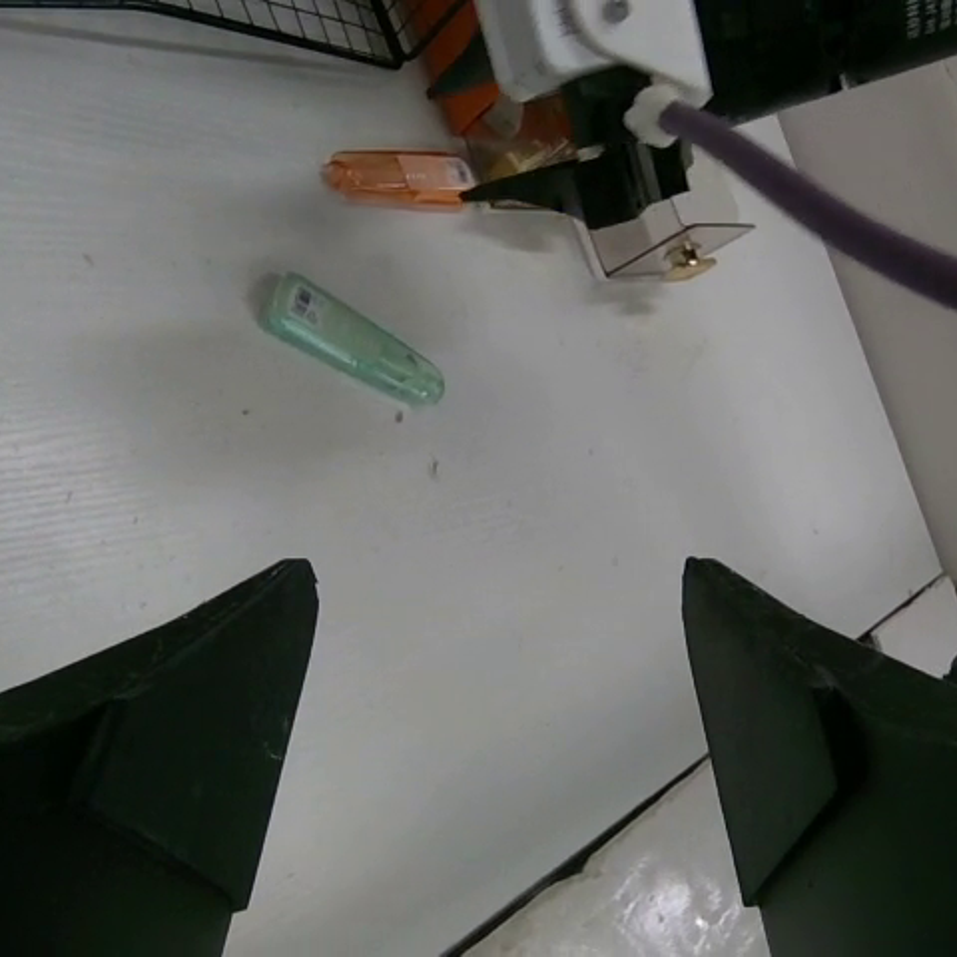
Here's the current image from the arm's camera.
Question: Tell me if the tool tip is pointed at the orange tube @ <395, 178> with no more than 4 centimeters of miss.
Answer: no

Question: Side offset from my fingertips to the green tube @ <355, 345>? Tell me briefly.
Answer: Just about 6.3 centimeters to the left.

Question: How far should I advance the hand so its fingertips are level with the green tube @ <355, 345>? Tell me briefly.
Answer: Looks like 16.8 centimeters.

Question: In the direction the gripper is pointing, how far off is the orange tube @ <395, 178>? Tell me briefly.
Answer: The orange tube @ <395, 178>: 26.4 centimeters.

